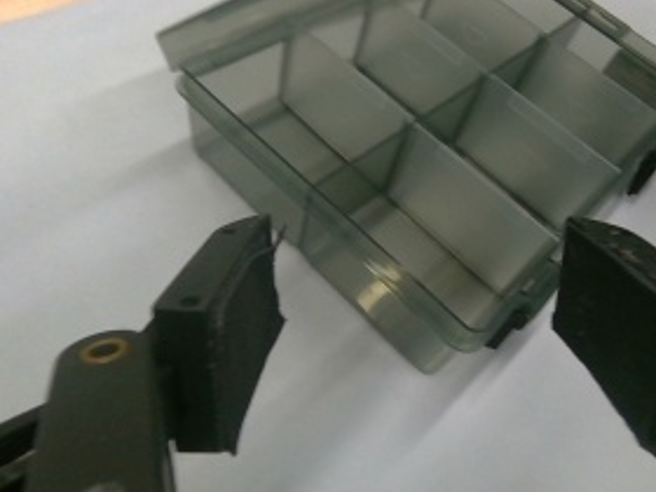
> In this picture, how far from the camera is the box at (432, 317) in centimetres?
13.9 centimetres
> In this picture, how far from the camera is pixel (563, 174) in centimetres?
19.8 centimetres
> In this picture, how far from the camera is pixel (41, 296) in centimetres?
16.7 centimetres
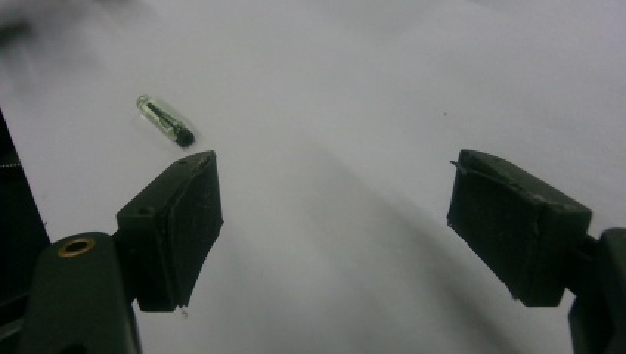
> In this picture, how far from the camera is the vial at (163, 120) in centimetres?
18.3 centimetres
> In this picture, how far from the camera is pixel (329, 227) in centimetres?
13.7 centimetres
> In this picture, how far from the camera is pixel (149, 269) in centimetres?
6.9 centimetres
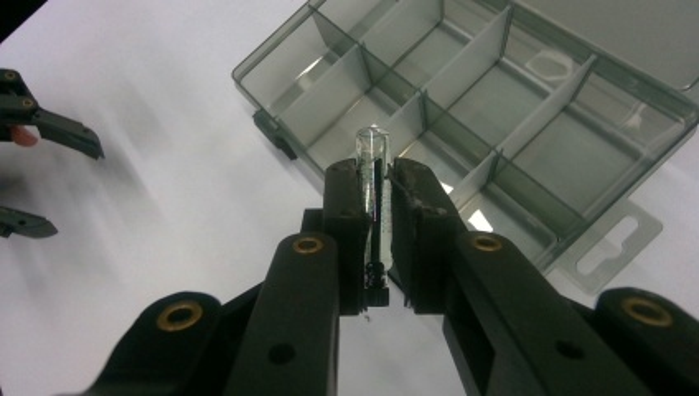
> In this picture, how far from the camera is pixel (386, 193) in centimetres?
9.7 centimetres
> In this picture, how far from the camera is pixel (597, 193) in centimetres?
18.2 centimetres
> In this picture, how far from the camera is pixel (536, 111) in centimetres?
16.2 centimetres
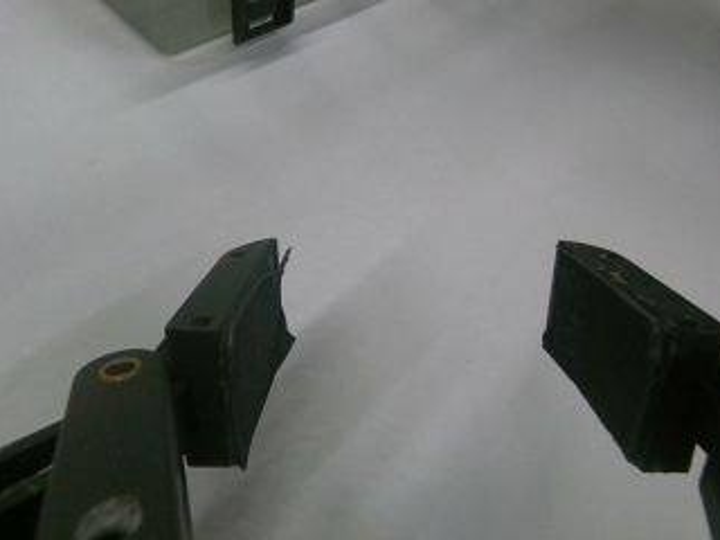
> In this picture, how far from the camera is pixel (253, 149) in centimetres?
16.3 centimetres
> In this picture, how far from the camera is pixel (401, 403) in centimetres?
13.2 centimetres
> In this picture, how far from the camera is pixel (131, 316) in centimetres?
12.7 centimetres
